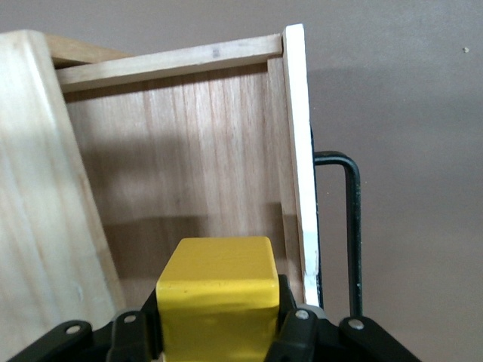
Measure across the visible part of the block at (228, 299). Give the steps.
Physical span: about 4.9 cm
Edge pixels: (157, 299), (278, 299)
Apparent span = 278 - 157 = 121 px
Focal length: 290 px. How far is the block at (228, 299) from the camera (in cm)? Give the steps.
Depth = focal length * physical span / apparent span = 290 * 4.9 / 121 = 11.7 cm
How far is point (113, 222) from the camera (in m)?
0.223
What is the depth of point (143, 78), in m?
0.179
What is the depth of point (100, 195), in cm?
21.7
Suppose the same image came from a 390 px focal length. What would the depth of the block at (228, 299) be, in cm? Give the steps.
Depth = focal length * physical span / apparent span = 390 * 4.9 / 121 = 15.8 cm
